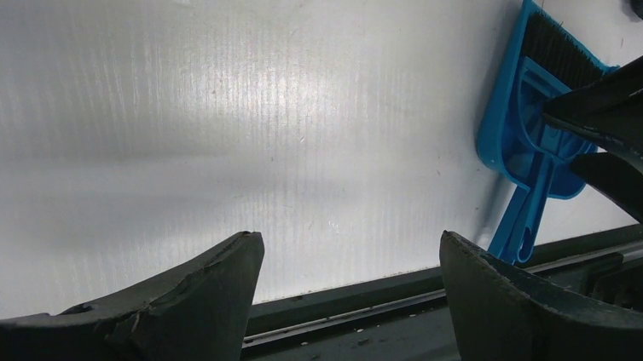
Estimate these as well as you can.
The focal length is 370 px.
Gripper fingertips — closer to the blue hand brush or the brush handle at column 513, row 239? brush handle
